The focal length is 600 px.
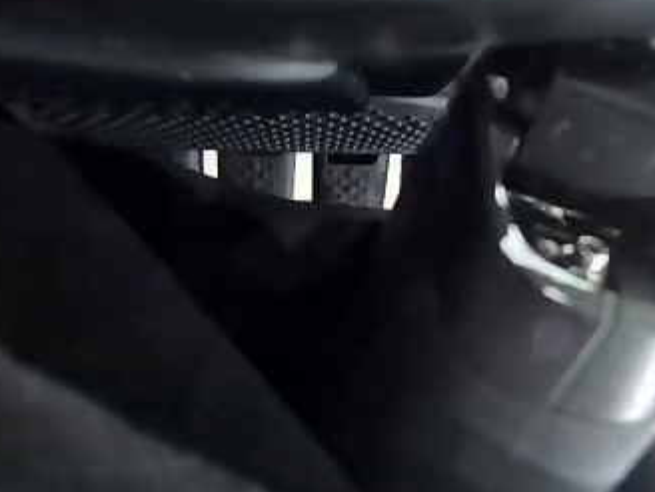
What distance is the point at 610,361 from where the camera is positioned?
0.066 m

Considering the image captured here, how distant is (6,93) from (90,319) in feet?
0.090

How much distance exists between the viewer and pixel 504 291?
0.217 feet

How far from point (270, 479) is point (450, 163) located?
0.042 metres

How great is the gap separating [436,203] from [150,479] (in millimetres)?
45

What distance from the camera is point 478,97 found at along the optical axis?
0.071 m

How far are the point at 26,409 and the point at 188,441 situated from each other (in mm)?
17

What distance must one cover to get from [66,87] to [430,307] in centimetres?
4.8

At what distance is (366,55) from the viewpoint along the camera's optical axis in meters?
0.066

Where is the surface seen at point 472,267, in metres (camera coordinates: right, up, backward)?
(0.016, -0.002, -0.068)

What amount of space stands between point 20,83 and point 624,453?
0.081 metres

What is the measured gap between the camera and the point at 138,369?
6.7 cm

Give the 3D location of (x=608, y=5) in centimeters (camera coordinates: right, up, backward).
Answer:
(2.7, 2.3, -5.9)

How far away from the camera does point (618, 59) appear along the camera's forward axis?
0.068 m

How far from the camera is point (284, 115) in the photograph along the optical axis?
3.19 inches

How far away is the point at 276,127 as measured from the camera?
8.5 cm

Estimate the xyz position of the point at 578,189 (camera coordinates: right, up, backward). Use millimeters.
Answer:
(29, 7, -71)

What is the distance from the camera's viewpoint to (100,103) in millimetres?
73
